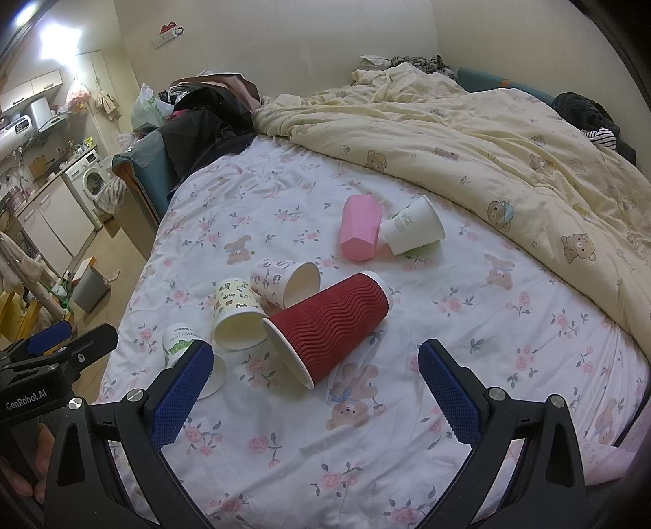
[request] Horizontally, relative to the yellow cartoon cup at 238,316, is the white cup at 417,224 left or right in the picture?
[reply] right
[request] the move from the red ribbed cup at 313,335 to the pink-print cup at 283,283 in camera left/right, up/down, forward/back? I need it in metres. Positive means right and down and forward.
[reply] [-0.034, -0.043, +0.060]
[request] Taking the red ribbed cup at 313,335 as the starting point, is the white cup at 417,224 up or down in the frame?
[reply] up
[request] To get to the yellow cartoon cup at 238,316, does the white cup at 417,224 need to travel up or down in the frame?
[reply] down
